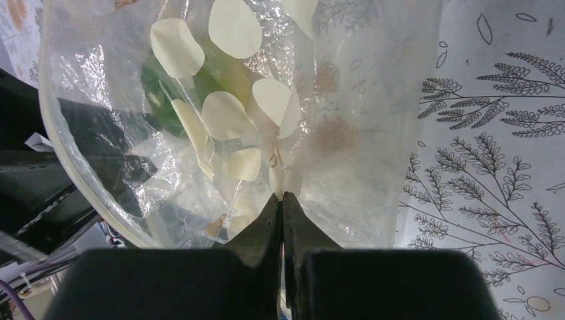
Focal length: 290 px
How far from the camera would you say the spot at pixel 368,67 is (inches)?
Approximately 6.2in.
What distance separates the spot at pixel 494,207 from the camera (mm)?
I'd say 145mm.
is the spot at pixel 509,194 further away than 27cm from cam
No.
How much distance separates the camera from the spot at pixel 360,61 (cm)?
About 15.9cm.
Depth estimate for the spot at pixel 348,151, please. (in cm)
Maybe 18.2cm.
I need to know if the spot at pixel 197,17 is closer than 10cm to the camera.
No.
